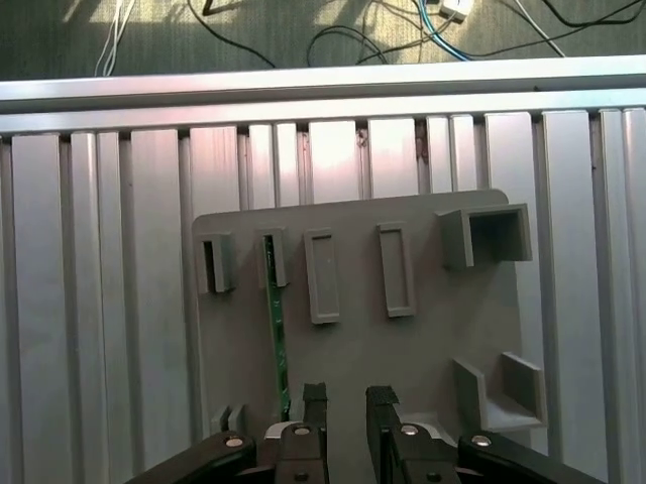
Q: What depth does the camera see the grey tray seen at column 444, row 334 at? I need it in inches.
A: approx. 10.1 in
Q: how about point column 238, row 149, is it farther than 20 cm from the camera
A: yes
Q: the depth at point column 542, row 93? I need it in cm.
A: approx. 26.8 cm
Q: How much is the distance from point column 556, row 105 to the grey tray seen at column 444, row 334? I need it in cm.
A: approx. 17.2 cm
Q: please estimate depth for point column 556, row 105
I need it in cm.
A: approx. 26.8 cm
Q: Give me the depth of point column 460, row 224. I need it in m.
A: approx. 0.222 m
